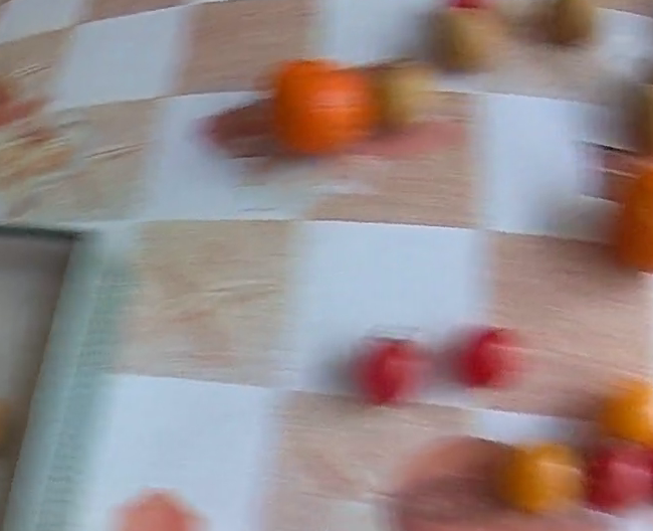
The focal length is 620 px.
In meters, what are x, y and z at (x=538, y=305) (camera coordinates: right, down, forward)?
(0.073, 0.011, 0.202)

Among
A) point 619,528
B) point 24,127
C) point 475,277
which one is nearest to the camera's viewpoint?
point 619,528

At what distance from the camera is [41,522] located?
6.51 inches

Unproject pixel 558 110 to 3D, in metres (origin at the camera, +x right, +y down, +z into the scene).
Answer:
(0.095, -0.065, 0.234)

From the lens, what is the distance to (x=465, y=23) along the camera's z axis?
229 mm

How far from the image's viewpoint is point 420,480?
183mm

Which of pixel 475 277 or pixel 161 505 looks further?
pixel 475 277

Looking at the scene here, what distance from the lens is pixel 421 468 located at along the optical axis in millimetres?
184

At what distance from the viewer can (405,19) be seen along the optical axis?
0.26 meters

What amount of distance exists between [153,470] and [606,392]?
15.5cm

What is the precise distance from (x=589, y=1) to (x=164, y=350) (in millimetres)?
226

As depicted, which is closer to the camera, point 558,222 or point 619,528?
point 619,528

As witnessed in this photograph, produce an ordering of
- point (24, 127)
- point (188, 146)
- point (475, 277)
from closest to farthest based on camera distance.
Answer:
point (475, 277) < point (188, 146) < point (24, 127)

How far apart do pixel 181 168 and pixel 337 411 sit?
11.7 cm

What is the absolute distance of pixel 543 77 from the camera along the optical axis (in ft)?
0.79

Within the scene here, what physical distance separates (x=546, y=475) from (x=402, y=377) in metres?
0.05

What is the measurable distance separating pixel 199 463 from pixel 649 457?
5.75 inches

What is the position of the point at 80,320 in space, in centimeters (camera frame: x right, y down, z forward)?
(-7.8, 1.6, 18.7)

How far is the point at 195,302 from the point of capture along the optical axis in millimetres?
219

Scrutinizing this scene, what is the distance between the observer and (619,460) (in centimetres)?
15.9

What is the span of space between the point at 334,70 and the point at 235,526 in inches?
6.35

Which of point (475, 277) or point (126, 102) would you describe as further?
point (126, 102)

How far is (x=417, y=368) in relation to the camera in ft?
0.61
